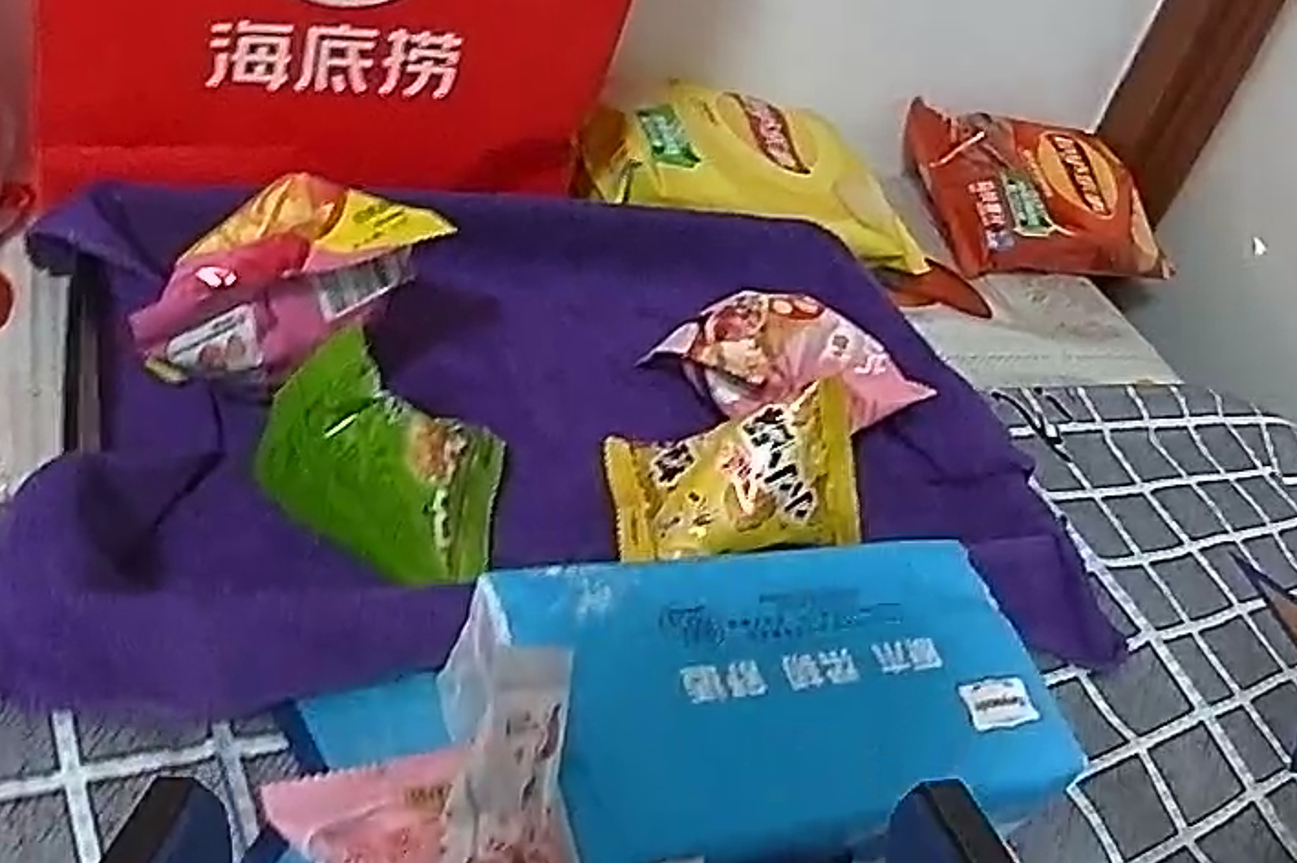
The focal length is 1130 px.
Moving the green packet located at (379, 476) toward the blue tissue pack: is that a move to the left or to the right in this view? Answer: Right
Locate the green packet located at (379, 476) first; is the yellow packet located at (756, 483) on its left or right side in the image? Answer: Right
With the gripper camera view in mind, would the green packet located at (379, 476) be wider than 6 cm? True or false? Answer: False
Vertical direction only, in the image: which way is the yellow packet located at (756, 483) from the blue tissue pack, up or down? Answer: Up
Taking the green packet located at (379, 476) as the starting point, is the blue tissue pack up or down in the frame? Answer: Down
